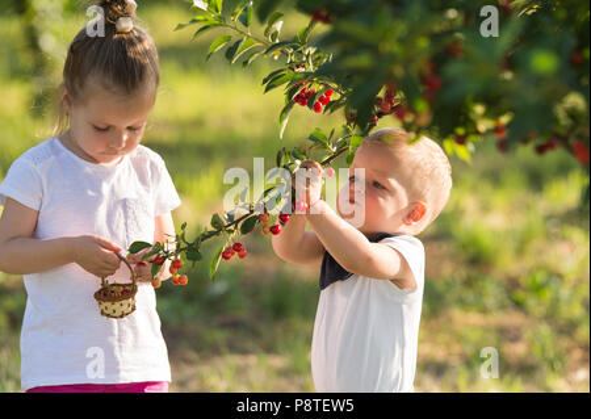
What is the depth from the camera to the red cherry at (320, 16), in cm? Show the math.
Edges: (312, 16), (330, 16)
True span across the line of sight ≈ 2.3 cm
Span in pixels = 330 - 312 = 18 px
Focal length ≈ 2460 px
Depth = focal length * true span / span in pixels = 2460 * 2.3 / 18 = 314.3 cm
